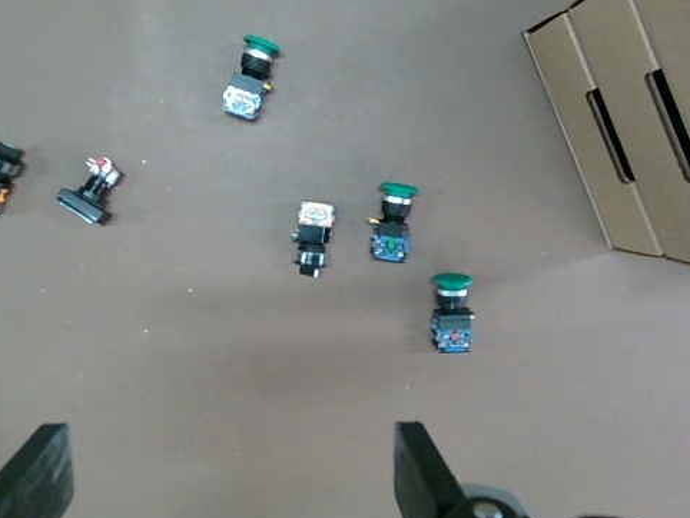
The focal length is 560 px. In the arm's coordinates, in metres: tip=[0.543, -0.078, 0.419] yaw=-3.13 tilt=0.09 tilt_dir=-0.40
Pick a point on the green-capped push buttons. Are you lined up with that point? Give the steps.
Green-capped push buttons: pixel (395, 219)
Spot straight below the gripper: (289, 267)
Error right in the picture ~ 0.108 m
Error up in the picture ~ 0.050 m
Picture right, in the arm's axes = (cos(yaw), sin(yaw)) = (cos(-3.13), sin(-3.13)) = (-1.000, -0.012)
Picture up, in the arm's axes = (-sin(yaw), cos(yaw)) = (0.012, -1.000)
Move = error right * picture right + error up * picture up = 0.108 * (-1.000, -0.012) + 0.050 * (0.012, -1.000) = (-0.107, -0.051) m
New position = tip + move = (0.543, -0.078) + (-0.107, -0.051) = (0.436, -0.129) m
Distance to move = sqrt((-0.107)**2 + (-0.051)**2) = 0.119 m
Lined up (within 0.02 m)? 0.119 >= 0.02, so no
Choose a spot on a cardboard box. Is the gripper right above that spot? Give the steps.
Cardboard box: pixel (639, 98)
Spot straight below the gripper: (289, 267)
Error right in the picture ~ 0.275 m
Error up in the picture ~ 0.147 m
Picture right, in the arm's axes = (cos(yaw), sin(yaw)) = (cos(-3.13), sin(-3.13)) = (-1.000, -0.012)
Picture up, in the arm's axes = (-sin(yaw), cos(yaw)) = (0.012, -1.000)
Move = error right * picture right + error up * picture up = 0.275 * (-1.000, -0.012) + 0.147 * (0.012, -1.000) = (-0.273, -0.150) m
New position = tip + move = (0.543, -0.078) + (-0.273, -0.150) = (0.270, -0.228) m
Distance to move = sqrt((-0.273)**2 + (-0.150)**2) = 0.311 m
Lined up (within 0.02 m)? 0.311 >= 0.02, so no
